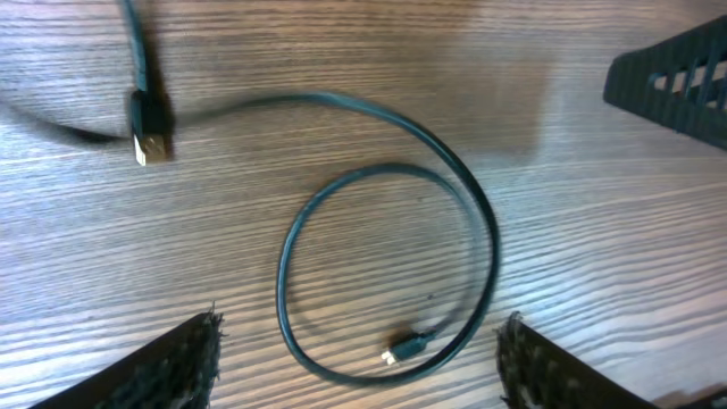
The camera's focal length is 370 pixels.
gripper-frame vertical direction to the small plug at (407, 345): Down.
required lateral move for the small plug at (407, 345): Right.
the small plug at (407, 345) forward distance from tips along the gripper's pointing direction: 0.10 m.
